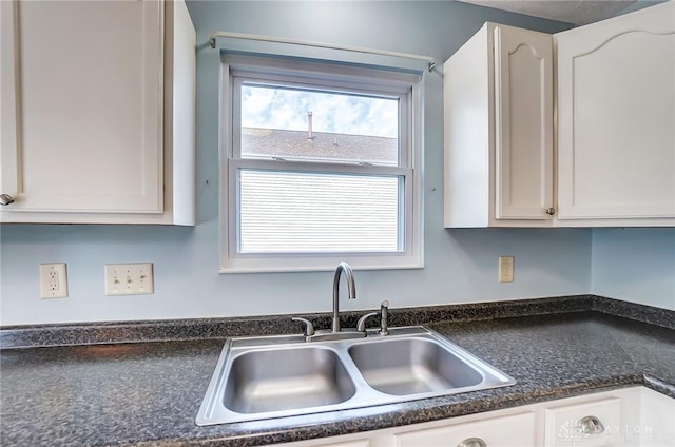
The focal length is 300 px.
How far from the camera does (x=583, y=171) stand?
1.21 metres

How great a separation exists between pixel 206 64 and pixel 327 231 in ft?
2.80

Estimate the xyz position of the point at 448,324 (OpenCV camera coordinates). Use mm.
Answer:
(510, 461, 1378)

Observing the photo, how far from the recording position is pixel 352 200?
4.63 ft

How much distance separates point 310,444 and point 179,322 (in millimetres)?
755

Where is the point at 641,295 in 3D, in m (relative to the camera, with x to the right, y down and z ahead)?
(1.45, 0.34, 1.44)

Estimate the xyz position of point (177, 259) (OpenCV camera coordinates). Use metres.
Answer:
(-0.63, 0.14, 1.19)

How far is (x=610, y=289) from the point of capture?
1553mm

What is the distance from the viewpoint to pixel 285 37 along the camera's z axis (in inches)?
50.3

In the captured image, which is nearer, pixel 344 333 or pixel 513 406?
pixel 513 406

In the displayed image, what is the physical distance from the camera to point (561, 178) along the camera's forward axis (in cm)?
124

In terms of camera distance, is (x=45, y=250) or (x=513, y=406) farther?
(x=45, y=250)

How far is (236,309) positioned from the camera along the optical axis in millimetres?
1236

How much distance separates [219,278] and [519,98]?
1399 mm

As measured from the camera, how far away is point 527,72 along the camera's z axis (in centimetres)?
121

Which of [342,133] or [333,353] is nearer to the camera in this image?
[333,353]

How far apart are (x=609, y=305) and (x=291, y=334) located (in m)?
1.60

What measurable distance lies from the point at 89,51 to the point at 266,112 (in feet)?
2.06

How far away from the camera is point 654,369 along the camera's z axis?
899 mm

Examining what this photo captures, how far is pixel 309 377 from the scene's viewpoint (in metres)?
1.12

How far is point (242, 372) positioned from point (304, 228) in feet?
2.02

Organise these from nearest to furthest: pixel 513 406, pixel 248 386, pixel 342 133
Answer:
pixel 513 406, pixel 248 386, pixel 342 133

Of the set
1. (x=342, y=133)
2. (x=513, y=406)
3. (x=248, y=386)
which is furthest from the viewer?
(x=342, y=133)
